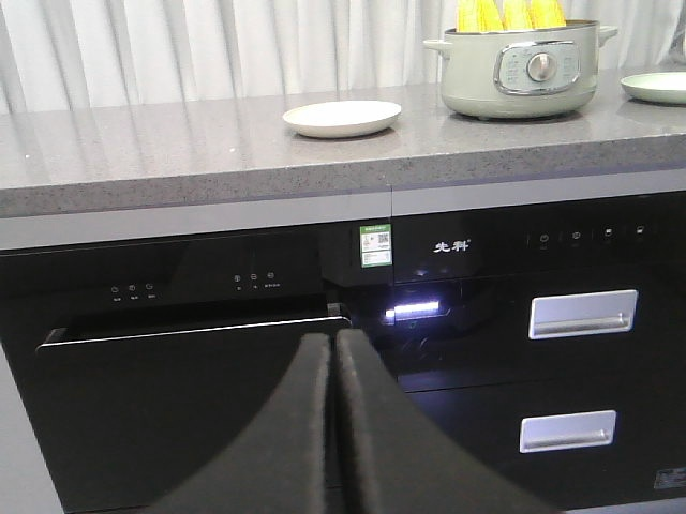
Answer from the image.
### Straight-line distance, point column 590, row 153 to point column 614, row 382? [centimeters] No need to be exact.
42 centimeters

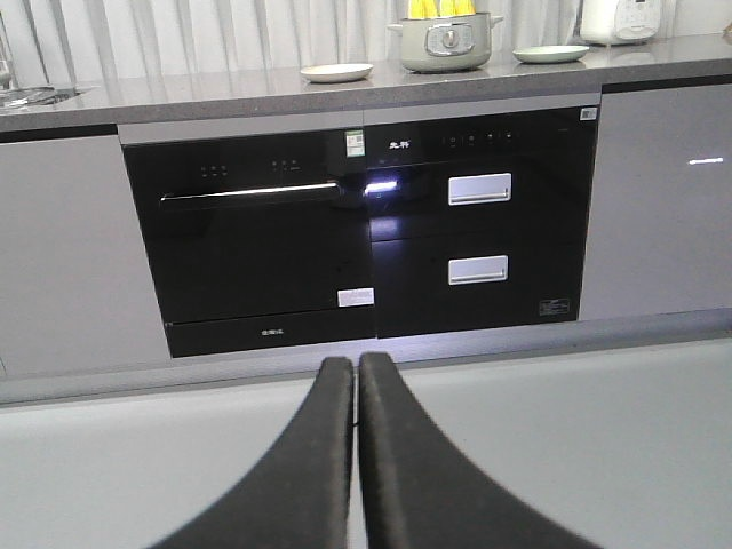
### Straight-line distance, point column 339, row 243 to point column 37, row 66? [centimeters] No need to be exact.
120 centimeters

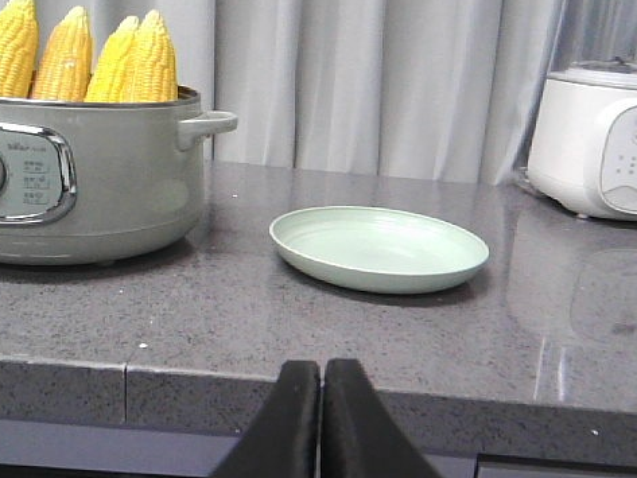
### Straight-line distance, point column 319, row 179 to point column 233, row 348? [centimeters] No need to be exact.
54 centimeters

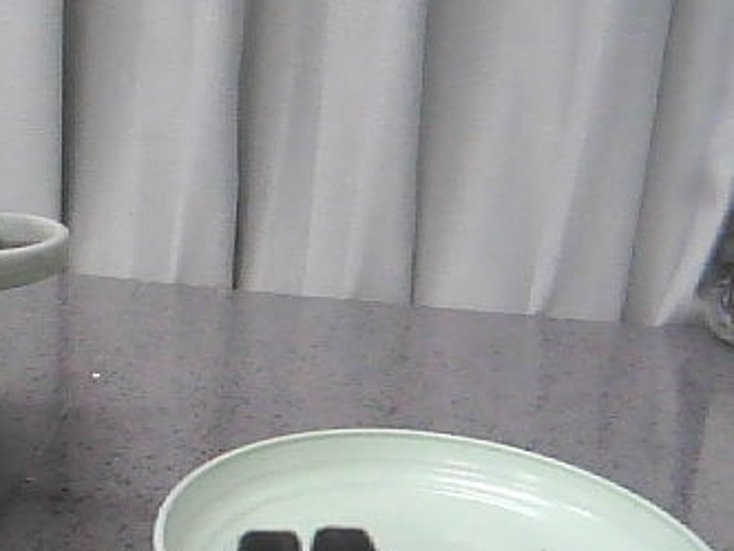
### Straight-line distance, point column 270, row 516 to point column 602, row 297? [centimeters] No need to be exact.
44 centimeters

